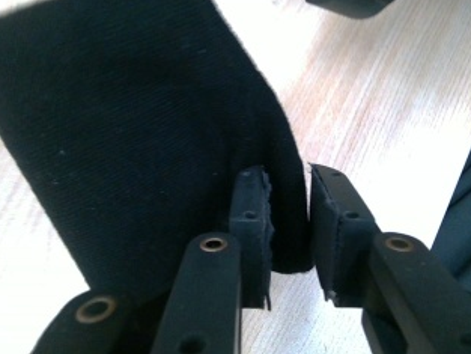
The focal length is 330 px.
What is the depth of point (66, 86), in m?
0.088
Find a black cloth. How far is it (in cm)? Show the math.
Location: (127, 97)
Opposite edges: (42, 205), (257, 74)
Size in the image = √((257 − 42)² + (205 − 74)²) = 252 px
Actual size ≈ 7.2 cm
Depth = focal length × actual size ÷ size in the image = 330 × 7.2 ÷ 252 = 9.4 cm
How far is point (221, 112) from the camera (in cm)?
9.5
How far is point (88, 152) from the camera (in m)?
0.089
